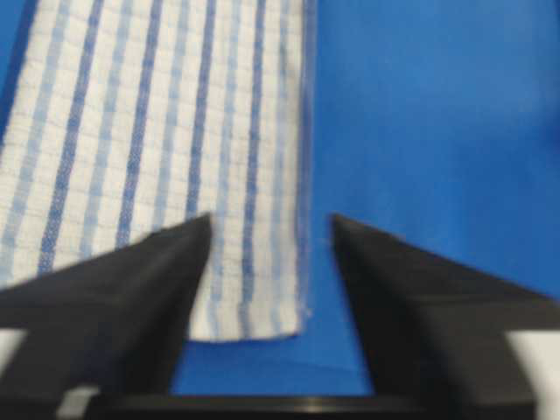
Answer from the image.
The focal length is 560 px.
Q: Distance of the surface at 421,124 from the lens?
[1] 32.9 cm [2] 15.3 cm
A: [1]
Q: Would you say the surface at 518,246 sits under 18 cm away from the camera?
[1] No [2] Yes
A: [1]
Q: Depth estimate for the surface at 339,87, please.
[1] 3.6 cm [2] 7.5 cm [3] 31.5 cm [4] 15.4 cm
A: [3]
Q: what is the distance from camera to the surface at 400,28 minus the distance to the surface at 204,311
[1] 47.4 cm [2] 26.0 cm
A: [2]
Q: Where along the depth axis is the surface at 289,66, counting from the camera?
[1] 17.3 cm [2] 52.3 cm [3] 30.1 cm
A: [3]
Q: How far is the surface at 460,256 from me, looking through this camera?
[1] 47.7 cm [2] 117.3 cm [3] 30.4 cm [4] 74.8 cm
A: [3]
